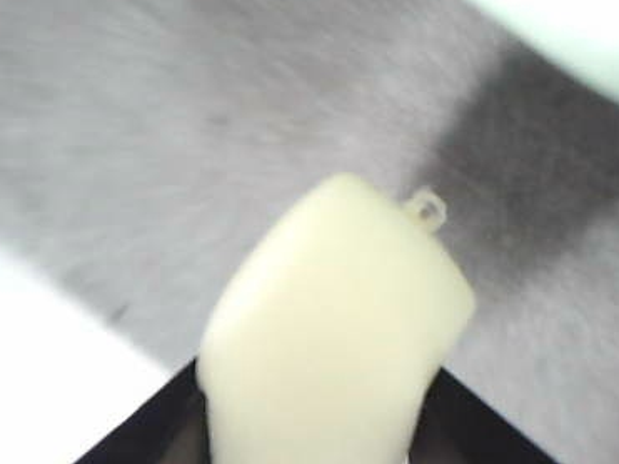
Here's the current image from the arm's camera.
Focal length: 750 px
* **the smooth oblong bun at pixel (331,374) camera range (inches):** 4.0
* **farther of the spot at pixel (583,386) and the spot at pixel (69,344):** spot at pixel (69,344)
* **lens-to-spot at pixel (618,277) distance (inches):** 7.0
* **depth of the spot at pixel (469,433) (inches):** 3.7
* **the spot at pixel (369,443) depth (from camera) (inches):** 4.0
